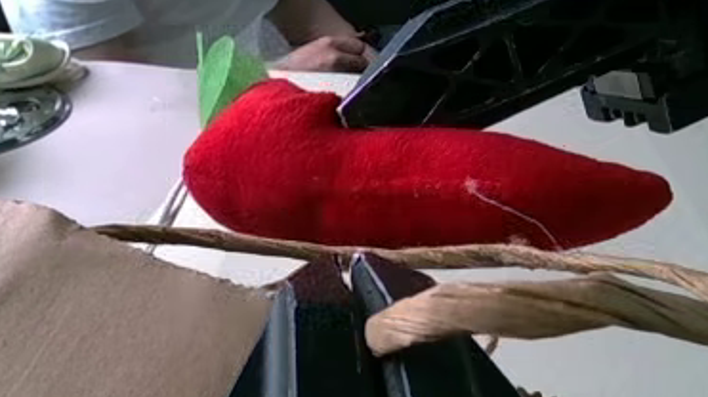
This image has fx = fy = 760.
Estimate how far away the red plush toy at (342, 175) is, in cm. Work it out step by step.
True span ≈ 8.1 cm
Edge pixels: (197, 140), (607, 240)
Span in the image = √((607 − 197)² + (240 − 140)²) = 422 px
Depth = focal length × true span / span in the image = 760 × 8.1 / 422 = 14.6 cm
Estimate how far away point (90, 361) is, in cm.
10.6
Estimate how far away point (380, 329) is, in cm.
7.1
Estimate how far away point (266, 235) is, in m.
0.15
